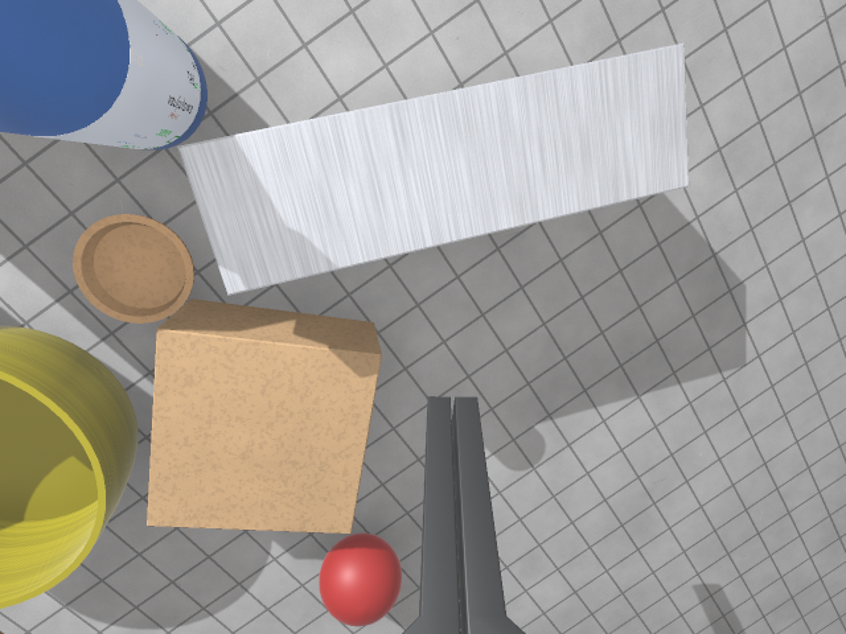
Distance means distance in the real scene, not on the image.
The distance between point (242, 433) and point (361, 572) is 129 mm.
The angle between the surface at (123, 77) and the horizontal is 89 degrees.
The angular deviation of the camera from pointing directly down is 19 degrees.
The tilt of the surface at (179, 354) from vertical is 90 degrees.
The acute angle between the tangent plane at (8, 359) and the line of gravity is 1 degree.
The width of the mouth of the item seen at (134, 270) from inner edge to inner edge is 54 mm.
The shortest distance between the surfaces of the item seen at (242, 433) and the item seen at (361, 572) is 36 mm.
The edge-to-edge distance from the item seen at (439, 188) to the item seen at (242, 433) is 33 mm.
